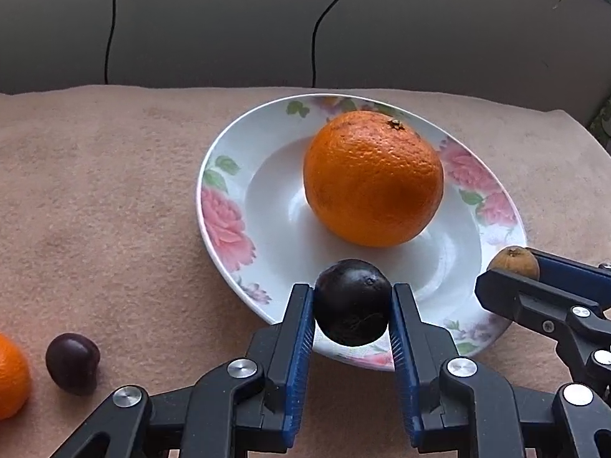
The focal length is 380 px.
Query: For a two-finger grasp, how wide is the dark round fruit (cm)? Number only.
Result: 2.3
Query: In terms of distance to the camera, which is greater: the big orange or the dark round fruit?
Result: big orange
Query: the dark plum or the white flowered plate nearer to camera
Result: dark plum
